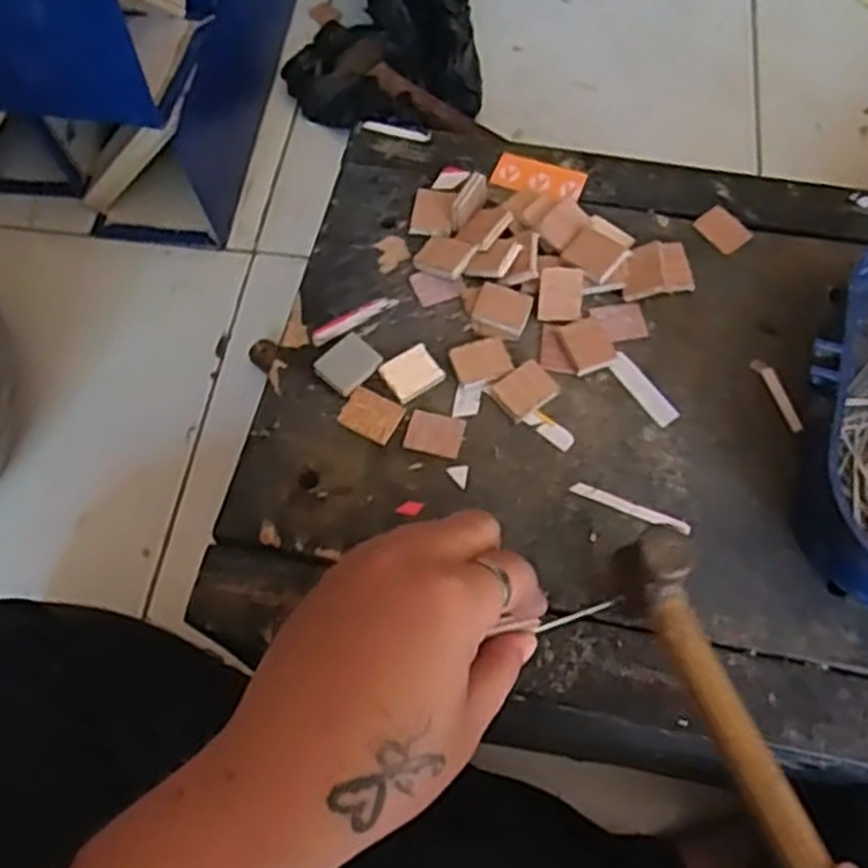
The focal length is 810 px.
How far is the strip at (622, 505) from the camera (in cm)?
33.4
